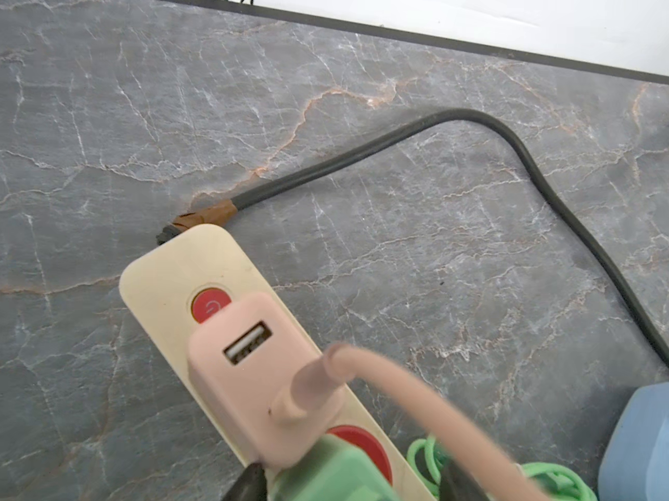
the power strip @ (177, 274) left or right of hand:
left
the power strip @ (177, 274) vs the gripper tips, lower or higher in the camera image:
higher
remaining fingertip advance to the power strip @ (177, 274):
0.06 m
